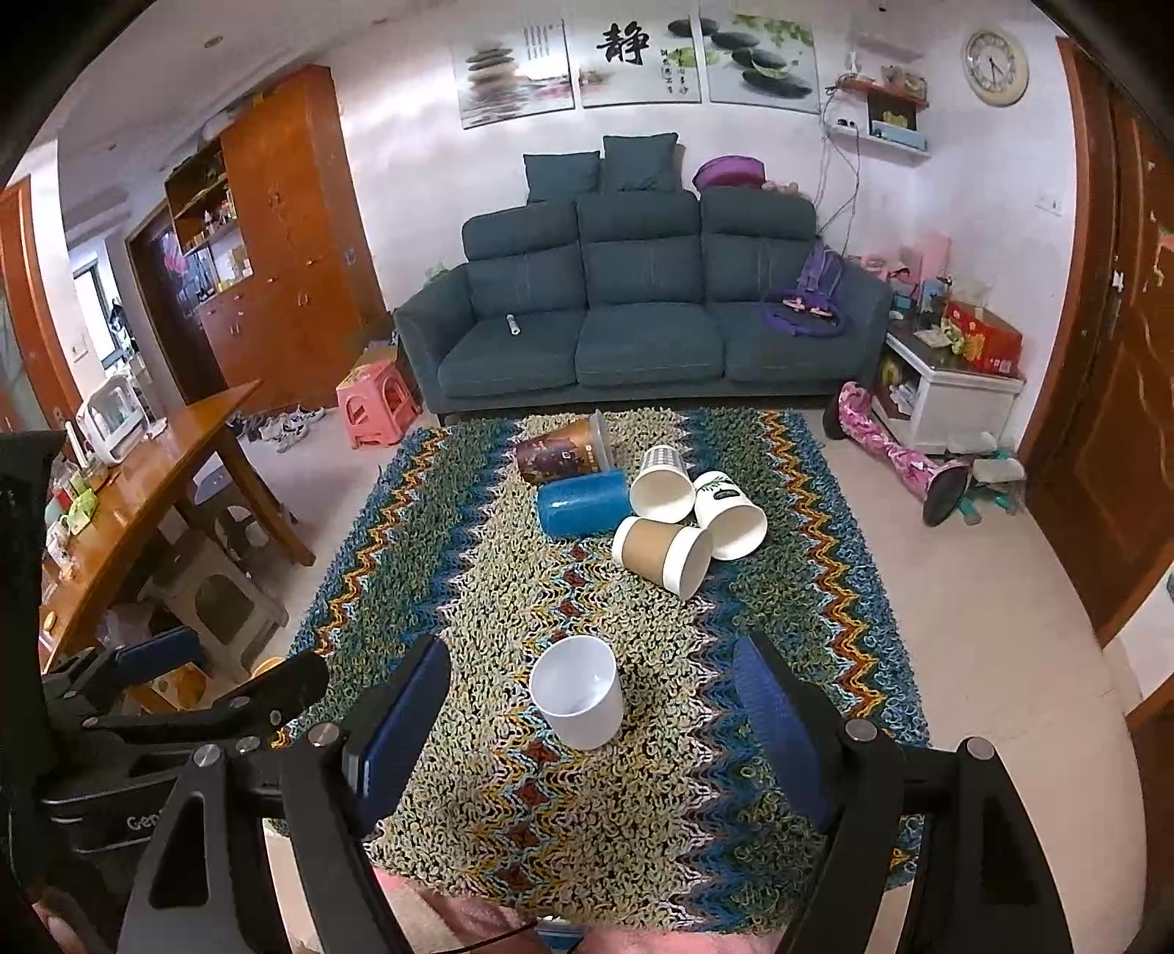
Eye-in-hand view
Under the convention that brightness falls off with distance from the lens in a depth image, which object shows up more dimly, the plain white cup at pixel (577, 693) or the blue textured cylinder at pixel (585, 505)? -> the blue textured cylinder
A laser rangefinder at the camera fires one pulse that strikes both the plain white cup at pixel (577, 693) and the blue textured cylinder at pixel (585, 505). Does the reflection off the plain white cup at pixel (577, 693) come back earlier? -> yes
